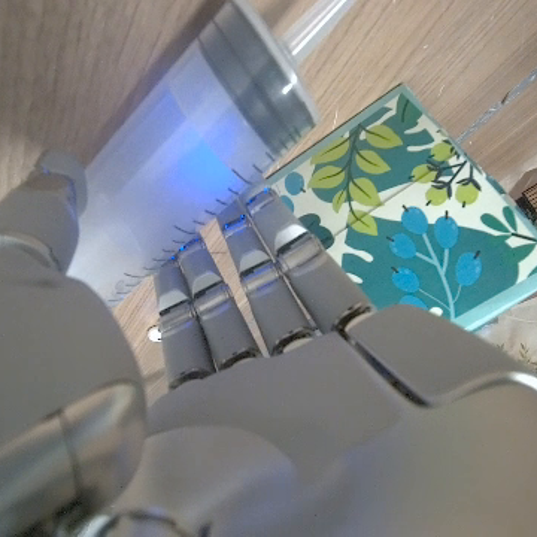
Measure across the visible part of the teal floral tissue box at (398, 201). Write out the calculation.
Physical size ≈ 12.5 cm
Opposite edges: (336, 131), (497, 313)
Apparent size = √((497 − 336)² + (313 − 131)²) = 243 px
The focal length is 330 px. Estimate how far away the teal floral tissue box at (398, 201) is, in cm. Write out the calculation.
Depth = focal length × physical size / apparent size = 330 × 12.5 / 243 = 17.0 cm
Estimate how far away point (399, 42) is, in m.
0.172
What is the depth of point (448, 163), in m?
0.175
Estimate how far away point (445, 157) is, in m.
0.176
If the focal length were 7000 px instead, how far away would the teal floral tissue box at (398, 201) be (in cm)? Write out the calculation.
Depth = focal length × physical size / apparent size = 7000 × 12.5 / 243 = 360.1 cm
